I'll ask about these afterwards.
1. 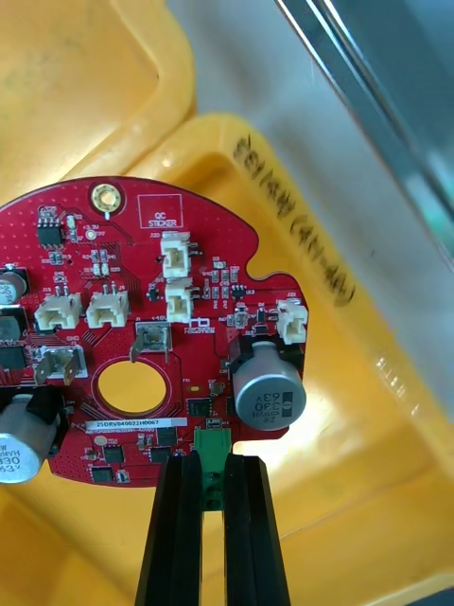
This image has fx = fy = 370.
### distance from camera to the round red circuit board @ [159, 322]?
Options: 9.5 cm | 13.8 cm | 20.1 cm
9.5 cm

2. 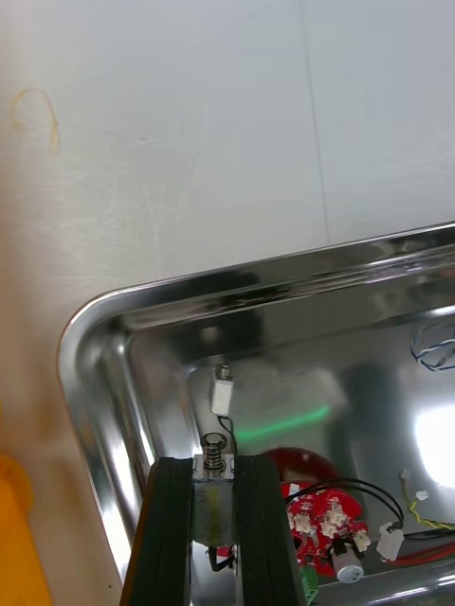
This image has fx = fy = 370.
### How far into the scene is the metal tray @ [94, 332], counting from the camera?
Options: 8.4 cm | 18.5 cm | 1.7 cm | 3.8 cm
18.5 cm

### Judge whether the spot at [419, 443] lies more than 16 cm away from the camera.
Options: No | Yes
Yes

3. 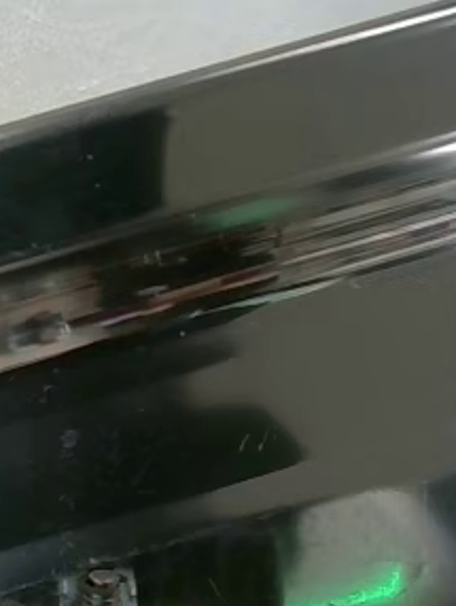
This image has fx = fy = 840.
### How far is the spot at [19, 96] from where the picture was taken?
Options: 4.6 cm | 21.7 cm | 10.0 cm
10.0 cm

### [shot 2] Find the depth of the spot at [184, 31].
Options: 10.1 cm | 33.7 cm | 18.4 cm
18.4 cm

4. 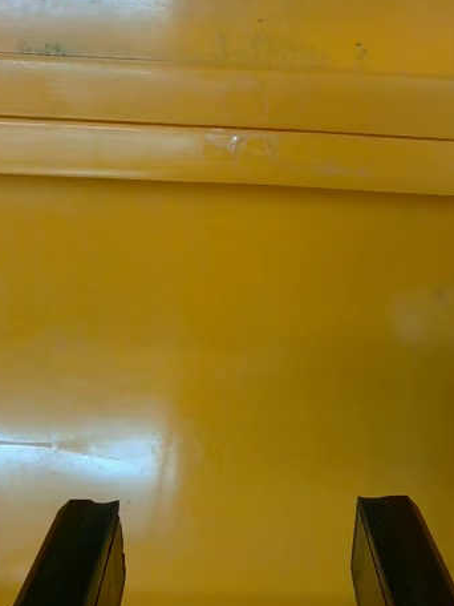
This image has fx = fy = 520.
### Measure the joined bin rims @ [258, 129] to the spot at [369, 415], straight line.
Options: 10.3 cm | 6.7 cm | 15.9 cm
15.9 cm

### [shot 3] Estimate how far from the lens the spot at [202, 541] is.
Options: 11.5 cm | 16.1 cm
11.5 cm

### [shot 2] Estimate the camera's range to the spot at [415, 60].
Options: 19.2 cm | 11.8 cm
19.2 cm

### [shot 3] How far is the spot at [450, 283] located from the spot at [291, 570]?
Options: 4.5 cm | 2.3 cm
4.5 cm

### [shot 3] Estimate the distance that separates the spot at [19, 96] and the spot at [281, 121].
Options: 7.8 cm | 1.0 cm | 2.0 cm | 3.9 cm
3.9 cm

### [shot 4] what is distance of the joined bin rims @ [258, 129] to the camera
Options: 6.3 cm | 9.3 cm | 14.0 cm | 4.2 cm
14.0 cm

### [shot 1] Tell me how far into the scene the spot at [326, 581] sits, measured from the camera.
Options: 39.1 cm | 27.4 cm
27.4 cm

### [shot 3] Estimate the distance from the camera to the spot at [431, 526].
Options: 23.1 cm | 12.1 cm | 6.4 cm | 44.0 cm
12.1 cm

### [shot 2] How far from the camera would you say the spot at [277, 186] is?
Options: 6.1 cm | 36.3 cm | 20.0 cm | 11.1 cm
20.0 cm

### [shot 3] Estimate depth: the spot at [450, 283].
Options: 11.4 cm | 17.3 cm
11.4 cm

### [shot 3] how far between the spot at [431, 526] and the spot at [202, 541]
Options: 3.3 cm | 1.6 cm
3.3 cm

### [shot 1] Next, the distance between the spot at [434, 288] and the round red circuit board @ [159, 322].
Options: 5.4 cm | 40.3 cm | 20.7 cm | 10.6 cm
20.7 cm

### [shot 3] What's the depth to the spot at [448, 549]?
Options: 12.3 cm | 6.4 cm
12.3 cm

